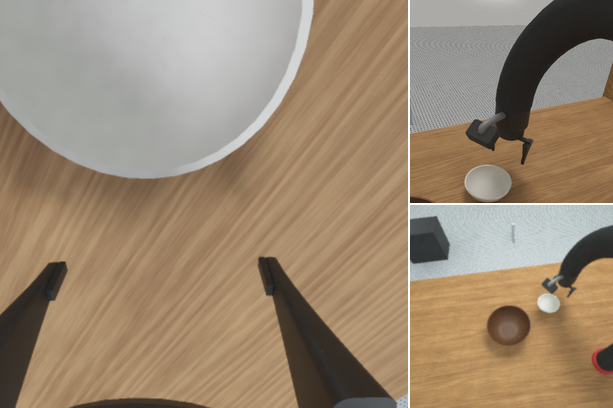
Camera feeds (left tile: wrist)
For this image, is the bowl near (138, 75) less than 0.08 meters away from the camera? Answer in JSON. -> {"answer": false}
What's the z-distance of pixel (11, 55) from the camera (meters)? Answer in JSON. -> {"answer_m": 0.106}
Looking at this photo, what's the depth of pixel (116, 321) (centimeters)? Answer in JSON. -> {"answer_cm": 19.6}
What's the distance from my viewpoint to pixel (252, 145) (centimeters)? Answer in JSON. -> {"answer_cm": 14.8}
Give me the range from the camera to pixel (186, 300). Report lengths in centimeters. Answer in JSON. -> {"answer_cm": 19.0}
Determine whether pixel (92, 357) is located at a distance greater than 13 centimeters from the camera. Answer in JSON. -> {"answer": true}
